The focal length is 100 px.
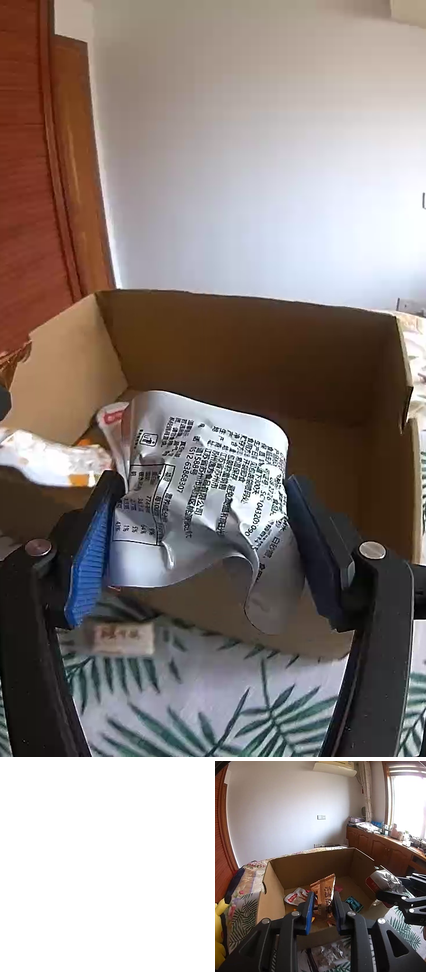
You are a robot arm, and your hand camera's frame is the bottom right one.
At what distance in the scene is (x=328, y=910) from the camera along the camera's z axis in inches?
3.82

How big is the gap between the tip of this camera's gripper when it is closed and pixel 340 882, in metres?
0.251

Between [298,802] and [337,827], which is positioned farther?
[337,827]

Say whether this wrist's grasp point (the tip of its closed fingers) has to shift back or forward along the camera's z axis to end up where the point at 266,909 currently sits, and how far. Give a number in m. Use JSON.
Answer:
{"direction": "forward", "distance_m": 0.027}

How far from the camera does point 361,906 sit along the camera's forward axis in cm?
26.1

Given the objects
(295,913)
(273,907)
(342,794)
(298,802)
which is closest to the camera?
(295,913)

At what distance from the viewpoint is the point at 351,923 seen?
0.223 ft

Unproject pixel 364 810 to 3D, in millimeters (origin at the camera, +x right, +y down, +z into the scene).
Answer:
(963, -1269, 1836)

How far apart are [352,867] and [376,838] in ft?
4.225

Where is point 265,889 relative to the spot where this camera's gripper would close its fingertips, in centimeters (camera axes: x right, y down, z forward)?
(-12.9, 1.1, 6.5)

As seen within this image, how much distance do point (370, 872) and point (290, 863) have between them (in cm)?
24.9

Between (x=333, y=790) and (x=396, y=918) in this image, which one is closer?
(x=396, y=918)

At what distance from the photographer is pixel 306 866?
32.3 cm

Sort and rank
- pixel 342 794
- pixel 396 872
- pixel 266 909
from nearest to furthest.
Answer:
pixel 266 909, pixel 396 872, pixel 342 794

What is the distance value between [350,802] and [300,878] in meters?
2.151

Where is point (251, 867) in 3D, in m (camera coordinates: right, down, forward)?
(-0.780, 0.003, 0.934)

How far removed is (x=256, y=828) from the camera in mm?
1468

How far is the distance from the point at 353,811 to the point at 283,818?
147.1 cm

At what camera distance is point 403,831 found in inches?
42.98

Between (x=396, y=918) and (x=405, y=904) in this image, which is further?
(x=396, y=918)

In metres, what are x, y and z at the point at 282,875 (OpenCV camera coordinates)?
(-0.126, 0.030, 0.311)

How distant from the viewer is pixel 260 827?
1.493 metres

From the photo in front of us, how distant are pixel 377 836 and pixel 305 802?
1.381 metres

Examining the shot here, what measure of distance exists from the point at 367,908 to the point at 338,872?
0.174 meters

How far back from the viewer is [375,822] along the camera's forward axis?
1551mm

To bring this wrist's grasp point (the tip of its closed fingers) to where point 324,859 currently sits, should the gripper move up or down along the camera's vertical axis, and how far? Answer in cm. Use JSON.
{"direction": "up", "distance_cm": 6.1}

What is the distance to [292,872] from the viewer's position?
31.7 cm
